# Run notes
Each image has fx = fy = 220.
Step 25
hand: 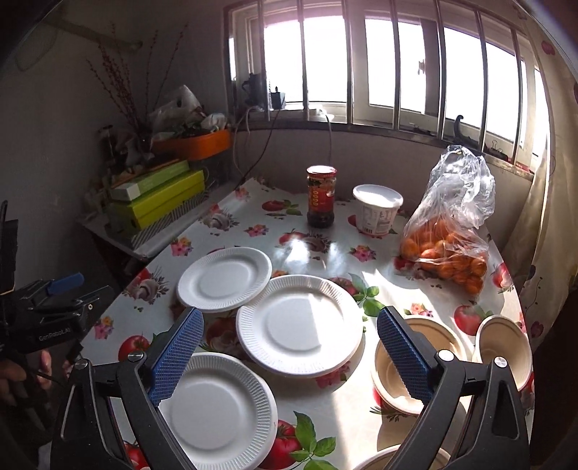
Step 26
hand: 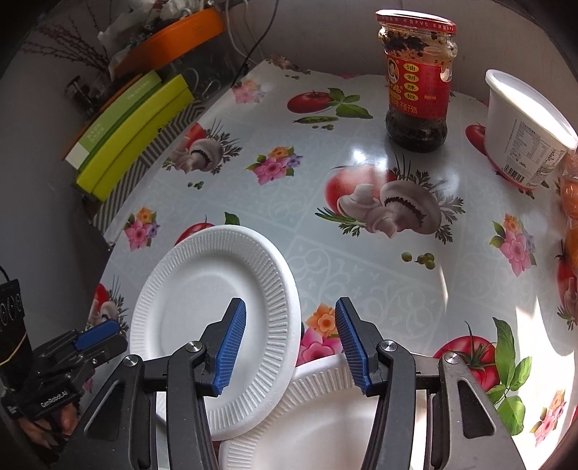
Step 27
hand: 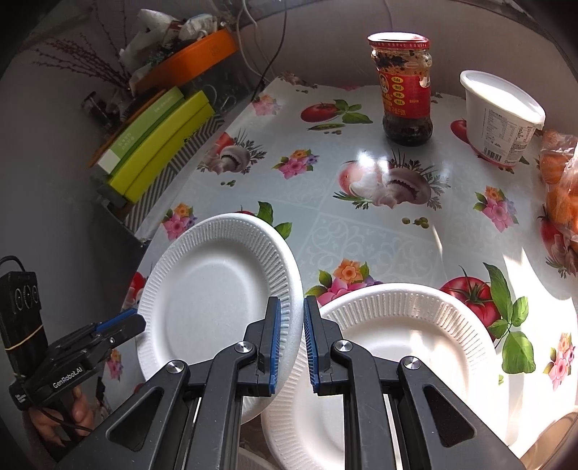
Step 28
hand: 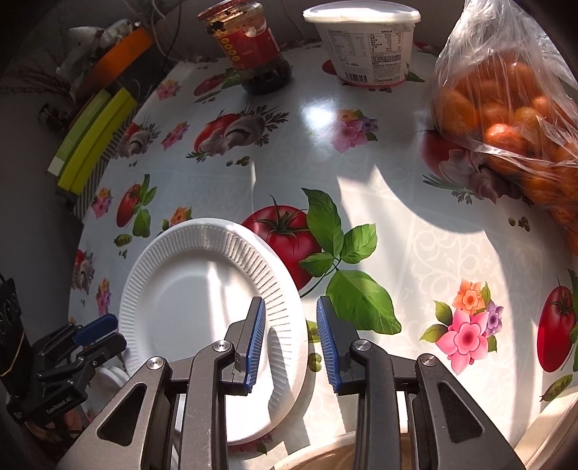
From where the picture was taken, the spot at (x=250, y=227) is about 16.7 cm away.
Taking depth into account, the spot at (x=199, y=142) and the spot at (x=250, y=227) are 15.4 cm apart.
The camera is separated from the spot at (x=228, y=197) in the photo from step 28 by 18.6 cm.
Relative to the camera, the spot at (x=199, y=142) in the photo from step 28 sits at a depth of 23.5 cm.
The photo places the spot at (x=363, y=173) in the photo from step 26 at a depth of 18.6 cm.
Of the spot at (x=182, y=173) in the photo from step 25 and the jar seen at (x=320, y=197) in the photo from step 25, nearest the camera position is the jar seen at (x=320, y=197) in the photo from step 25.
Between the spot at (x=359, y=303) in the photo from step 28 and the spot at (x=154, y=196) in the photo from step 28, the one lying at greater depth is the spot at (x=154, y=196) in the photo from step 28.
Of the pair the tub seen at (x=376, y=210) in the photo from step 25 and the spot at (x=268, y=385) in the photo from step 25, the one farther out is the tub seen at (x=376, y=210) in the photo from step 25.
